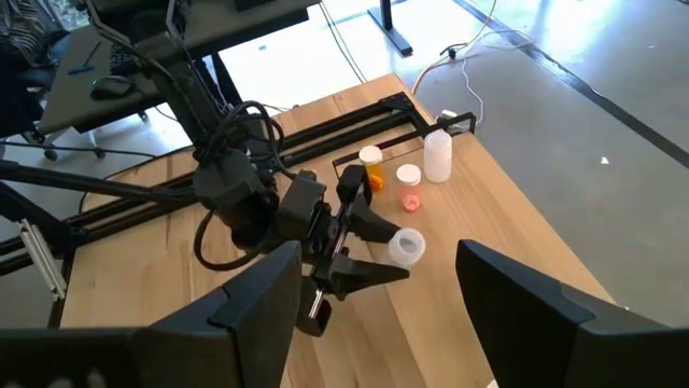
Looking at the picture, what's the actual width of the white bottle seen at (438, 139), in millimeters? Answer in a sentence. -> The white bottle seen at (438, 139) measures 33 millimeters across.
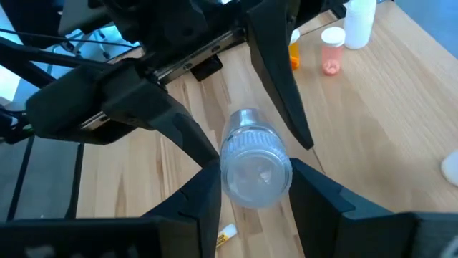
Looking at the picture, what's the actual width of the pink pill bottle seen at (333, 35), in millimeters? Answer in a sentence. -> The pink pill bottle seen at (333, 35) measures 22 millimeters across.
